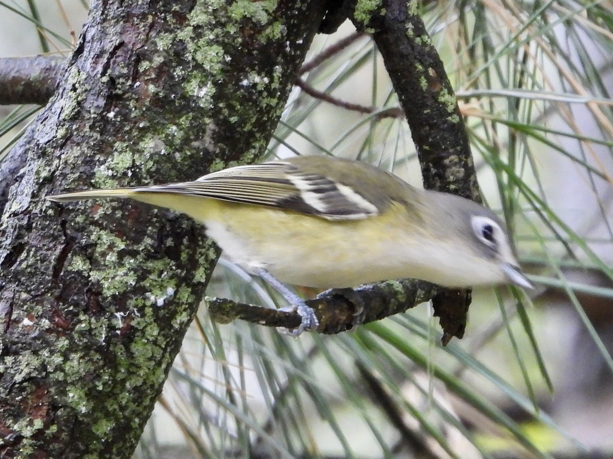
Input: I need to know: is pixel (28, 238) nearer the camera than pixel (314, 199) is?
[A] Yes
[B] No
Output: [A] Yes
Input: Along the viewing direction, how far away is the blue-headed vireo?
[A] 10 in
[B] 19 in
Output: [A] 10 in
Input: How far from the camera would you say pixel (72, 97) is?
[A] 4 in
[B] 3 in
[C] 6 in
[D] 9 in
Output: [D] 9 in
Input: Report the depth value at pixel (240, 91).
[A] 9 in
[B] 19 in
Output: [A] 9 in
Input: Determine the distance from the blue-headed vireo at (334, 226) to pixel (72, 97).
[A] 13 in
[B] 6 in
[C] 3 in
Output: [C] 3 in
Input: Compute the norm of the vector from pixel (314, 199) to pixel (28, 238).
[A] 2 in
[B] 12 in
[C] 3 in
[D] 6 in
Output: [C] 3 in
